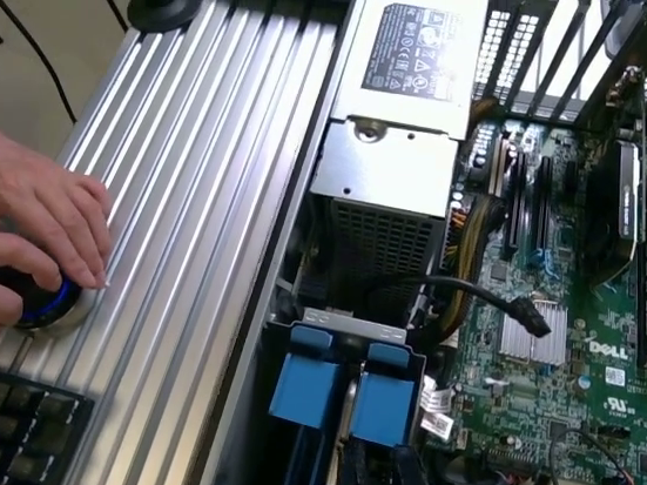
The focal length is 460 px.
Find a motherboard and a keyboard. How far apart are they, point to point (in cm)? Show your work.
Motherboard: pixel (598, 376), depth ≈ 32.2 cm
Keyboard: pixel (25, 425), depth ≈ 30.9 cm
Offset across the image ≈ 39.5 cm
Depth offset = 32.2 - 30.9 = 1.3 cm
Total distance = sqrt(offset across the image^2 + depth offset^2) = sqrt(39.5^2 + 1.3^2) = 39.5 cm
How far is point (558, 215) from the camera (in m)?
0.370
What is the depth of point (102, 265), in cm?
37.1
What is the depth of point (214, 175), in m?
0.421
